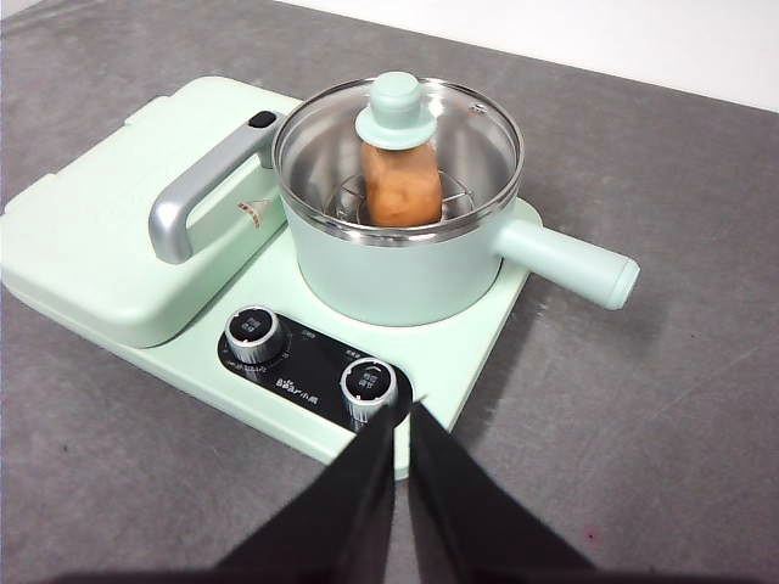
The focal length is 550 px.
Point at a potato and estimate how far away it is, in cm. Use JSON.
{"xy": [402, 189], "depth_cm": 34.0}
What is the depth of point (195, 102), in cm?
48.1
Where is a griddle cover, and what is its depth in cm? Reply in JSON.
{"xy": [84, 243], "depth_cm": 37.5}
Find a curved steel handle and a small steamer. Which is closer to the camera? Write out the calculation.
Curved steel handle: at (201, 189), depth ≈ 35.3 cm
Small steamer: at (407, 267), depth ≈ 31.9 cm
Compare the depths: 31.9 < 35.3
Answer: small steamer
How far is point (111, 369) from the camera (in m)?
0.412
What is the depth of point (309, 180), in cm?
38.2
